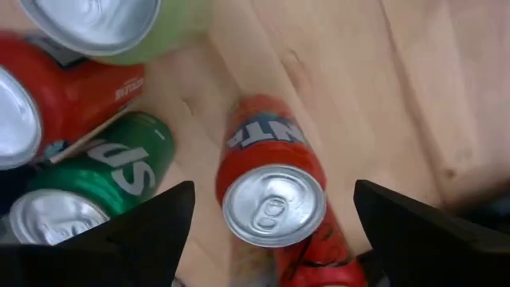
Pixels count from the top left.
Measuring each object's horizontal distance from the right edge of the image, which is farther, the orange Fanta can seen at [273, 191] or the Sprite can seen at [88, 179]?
the Sprite can

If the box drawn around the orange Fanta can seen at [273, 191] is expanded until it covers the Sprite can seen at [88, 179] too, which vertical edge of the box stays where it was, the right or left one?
right

